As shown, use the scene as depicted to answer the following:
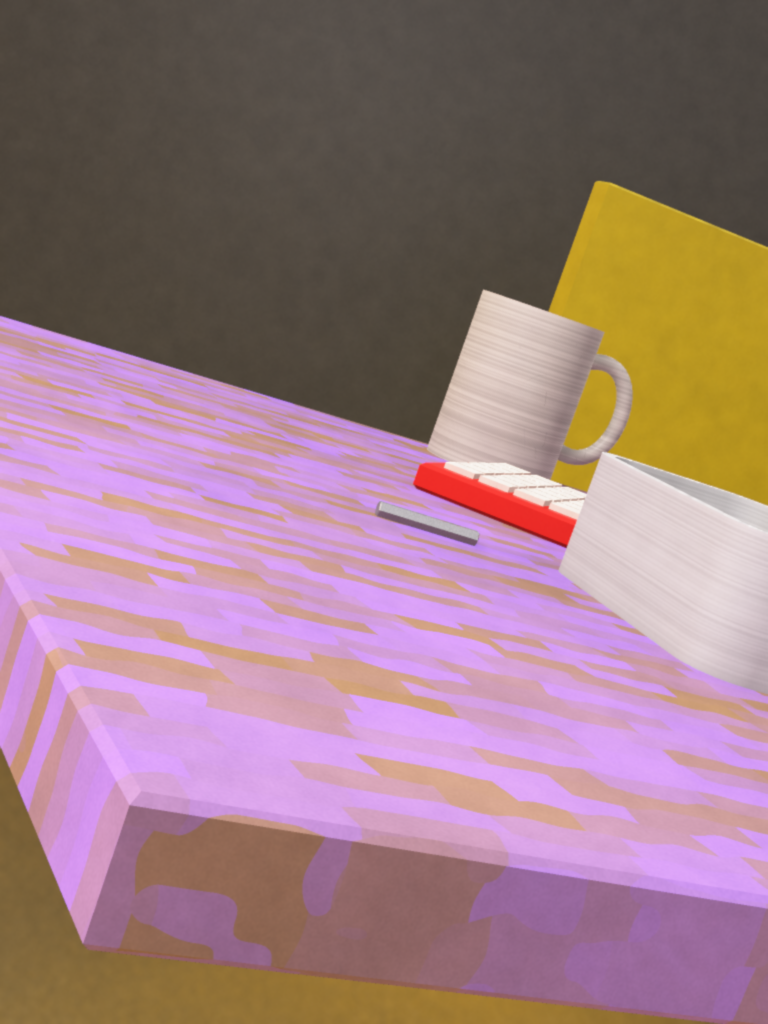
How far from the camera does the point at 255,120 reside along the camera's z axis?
13.848ft

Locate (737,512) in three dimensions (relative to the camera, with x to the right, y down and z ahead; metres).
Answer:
(0.157, 0.000, 0.698)

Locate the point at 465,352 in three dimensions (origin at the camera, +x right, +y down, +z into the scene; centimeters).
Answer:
(5.0, -9.8, 96.6)

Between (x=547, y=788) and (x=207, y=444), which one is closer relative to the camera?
(x=547, y=788)

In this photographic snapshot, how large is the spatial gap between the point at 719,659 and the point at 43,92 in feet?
13.10

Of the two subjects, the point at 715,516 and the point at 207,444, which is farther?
the point at 207,444

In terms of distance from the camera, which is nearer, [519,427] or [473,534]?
[473,534]

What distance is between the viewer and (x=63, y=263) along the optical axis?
4288 millimetres

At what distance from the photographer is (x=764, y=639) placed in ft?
1.81

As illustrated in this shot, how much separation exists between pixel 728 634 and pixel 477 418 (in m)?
0.41

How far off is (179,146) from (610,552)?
3795mm

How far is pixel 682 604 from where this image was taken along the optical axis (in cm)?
57.0

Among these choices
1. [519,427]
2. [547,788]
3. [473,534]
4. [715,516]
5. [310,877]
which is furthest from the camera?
[519,427]

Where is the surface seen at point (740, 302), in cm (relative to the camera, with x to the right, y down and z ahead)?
(65.0, -38.2, 285.8)

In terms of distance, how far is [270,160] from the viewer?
4.24 meters

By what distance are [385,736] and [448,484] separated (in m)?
0.43

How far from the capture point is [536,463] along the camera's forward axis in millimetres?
957

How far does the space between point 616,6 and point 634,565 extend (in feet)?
12.57

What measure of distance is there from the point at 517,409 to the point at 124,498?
473mm

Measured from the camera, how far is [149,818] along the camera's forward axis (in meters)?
0.27

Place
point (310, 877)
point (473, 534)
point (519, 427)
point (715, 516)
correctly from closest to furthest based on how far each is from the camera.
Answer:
point (310, 877), point (715, 516), point (473, 534), point (519, 427)

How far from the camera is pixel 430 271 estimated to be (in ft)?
14.00

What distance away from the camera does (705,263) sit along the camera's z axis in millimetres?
2807
